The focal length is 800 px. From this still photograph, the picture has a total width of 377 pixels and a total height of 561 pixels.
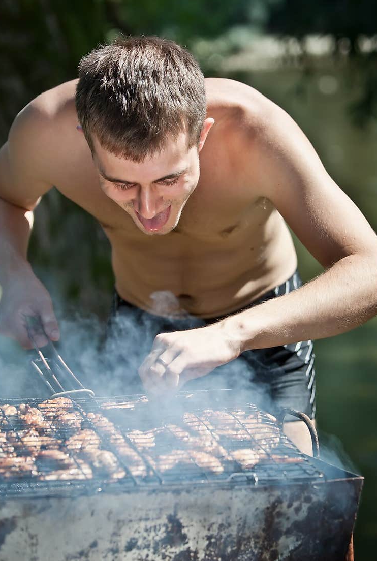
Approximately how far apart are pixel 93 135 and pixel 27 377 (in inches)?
41.7

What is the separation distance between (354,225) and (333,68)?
22.0 feet

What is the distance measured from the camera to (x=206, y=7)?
13481 millimetres

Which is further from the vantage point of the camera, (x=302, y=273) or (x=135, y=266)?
(x=302, y=273)

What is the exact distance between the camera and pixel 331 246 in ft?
7.65

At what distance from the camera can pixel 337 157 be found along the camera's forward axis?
22379 mm

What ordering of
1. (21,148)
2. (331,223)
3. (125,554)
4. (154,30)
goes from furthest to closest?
(154,30), (21,148), (331,223), (125,554)

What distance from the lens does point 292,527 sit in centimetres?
204

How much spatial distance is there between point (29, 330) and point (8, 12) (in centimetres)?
438

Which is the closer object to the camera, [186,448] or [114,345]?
[186,448]

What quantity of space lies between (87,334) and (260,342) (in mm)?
3262

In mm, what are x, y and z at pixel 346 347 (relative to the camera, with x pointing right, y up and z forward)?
(1928, -814, 9679)

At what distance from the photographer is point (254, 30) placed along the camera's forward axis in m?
14.6

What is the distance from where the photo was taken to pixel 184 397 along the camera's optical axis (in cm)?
238

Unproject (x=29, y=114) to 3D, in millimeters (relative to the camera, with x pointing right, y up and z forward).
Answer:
(-549, 576, 2770)

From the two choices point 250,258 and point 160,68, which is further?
point 250,258

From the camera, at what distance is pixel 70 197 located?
118 inches

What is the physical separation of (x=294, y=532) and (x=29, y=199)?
5.52ft

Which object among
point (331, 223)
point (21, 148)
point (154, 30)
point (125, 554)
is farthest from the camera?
point (154, 30)

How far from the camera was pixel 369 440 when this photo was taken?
6.71 meters

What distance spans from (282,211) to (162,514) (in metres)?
1.04

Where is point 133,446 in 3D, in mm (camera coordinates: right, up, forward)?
(-146, -439, 2096)

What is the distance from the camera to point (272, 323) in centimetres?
216
